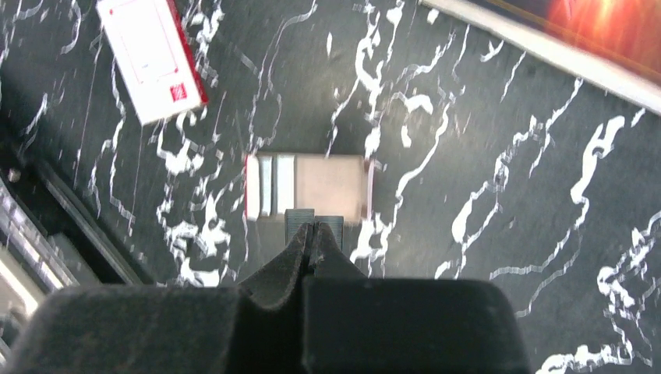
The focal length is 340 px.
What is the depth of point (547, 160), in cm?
19.9
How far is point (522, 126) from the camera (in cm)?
19.5
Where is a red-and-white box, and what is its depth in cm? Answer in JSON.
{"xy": [141, 22], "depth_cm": 18.6}
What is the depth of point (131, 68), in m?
0.192
